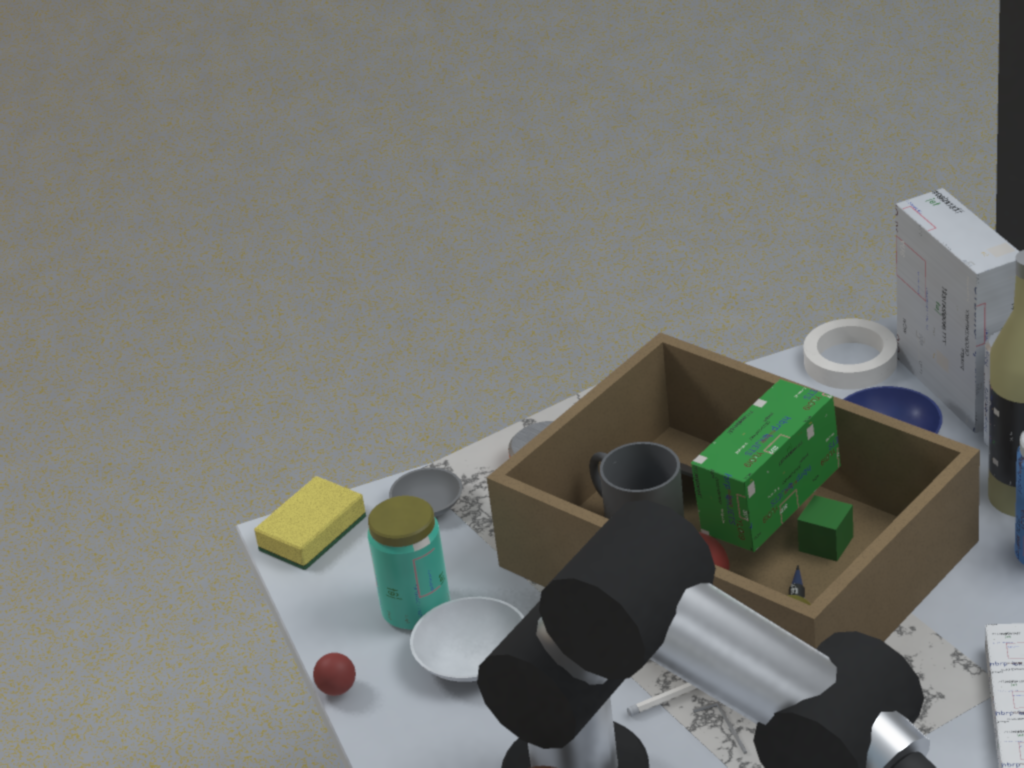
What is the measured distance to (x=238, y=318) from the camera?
4106 mm

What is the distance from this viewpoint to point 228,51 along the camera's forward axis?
4907mm

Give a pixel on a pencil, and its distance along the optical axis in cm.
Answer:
(660, 699), 232.6 cm

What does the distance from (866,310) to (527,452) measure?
5.143ft

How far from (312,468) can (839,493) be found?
1358mm

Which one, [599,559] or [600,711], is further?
[600,711]

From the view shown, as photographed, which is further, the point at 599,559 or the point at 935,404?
the point at 935,404

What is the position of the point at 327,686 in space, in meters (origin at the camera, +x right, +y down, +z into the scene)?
(-0.183, 0.299, 2.367)

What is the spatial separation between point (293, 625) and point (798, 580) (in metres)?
0.523

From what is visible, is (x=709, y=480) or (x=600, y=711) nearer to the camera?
(x=600, y=711)

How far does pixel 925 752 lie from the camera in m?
2.067

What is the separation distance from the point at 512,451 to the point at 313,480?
0.221m

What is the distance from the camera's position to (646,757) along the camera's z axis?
2.231 metres

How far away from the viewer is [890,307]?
393.0cm

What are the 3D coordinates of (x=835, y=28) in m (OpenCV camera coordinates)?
(0.637, -0.700, 4.715)

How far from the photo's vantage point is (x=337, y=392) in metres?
3.900

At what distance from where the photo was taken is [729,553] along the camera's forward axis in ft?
8.194

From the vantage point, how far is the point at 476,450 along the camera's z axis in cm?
269.0

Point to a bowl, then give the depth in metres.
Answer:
(461, 635), 2.438 metres
